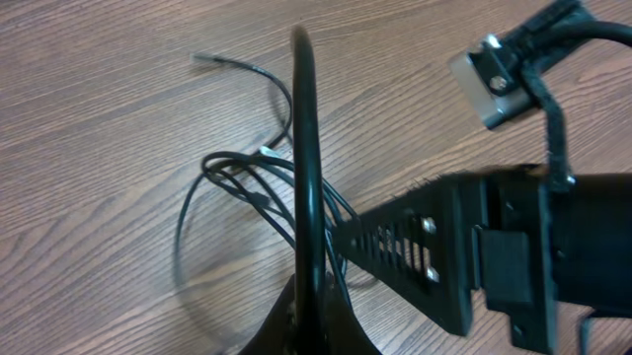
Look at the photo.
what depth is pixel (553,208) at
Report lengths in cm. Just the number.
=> 12.7
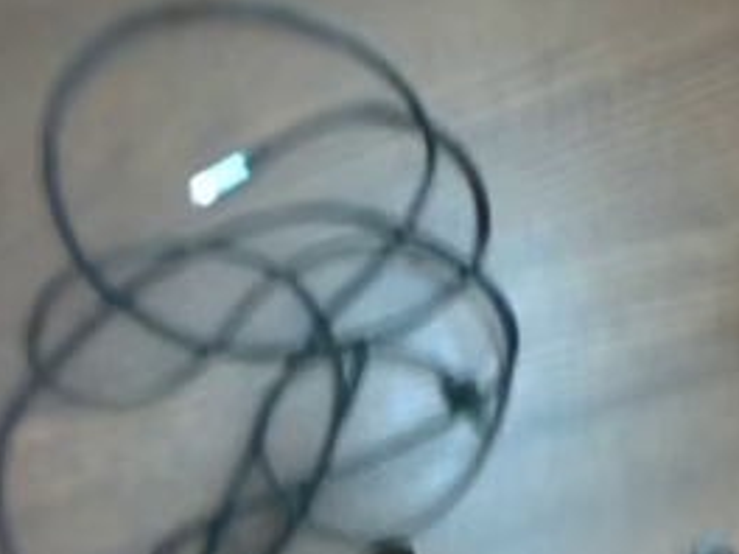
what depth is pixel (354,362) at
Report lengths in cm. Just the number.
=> 46.8
